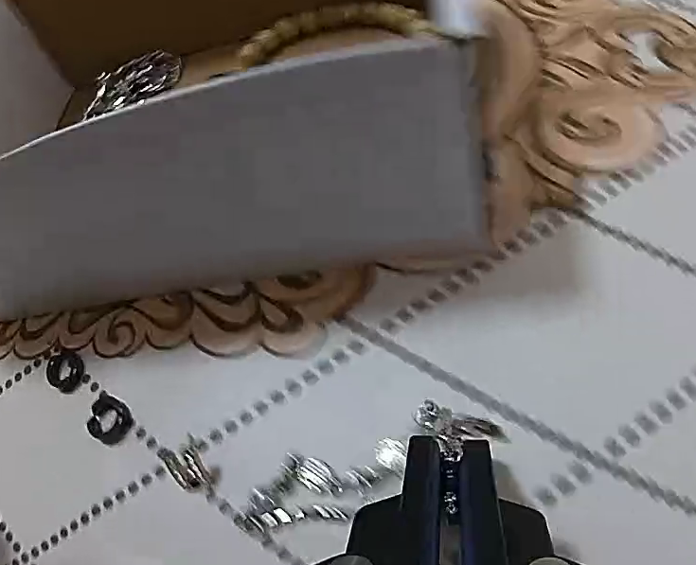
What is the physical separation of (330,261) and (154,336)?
2.28 inches

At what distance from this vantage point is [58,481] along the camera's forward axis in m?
0.152

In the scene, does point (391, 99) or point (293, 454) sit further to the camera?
point (293, 454)

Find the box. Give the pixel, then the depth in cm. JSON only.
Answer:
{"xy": [187, 194], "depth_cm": 12.9}

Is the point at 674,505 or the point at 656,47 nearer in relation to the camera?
the point at 674,505

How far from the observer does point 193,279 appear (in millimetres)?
163

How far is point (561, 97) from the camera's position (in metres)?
0.171

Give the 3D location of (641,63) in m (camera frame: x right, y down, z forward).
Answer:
(0.097, -0.076, 0.171)

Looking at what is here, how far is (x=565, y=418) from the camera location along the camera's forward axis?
0.409 ft

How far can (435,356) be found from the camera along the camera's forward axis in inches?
5.54

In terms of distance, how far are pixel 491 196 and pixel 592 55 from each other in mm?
71

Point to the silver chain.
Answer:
[348,478]

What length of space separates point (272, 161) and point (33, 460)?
0.121 meters

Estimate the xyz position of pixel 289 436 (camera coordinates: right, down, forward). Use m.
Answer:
(-0.015, 0.038, 0.141)

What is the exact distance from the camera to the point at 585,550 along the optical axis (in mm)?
109

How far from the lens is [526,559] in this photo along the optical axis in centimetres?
7.3

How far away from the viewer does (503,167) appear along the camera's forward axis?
0.535 feet

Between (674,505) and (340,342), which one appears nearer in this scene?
(674,505)

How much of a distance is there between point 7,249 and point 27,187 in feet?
0.106

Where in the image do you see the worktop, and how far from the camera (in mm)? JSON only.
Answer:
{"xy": [689, 326], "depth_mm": 126}
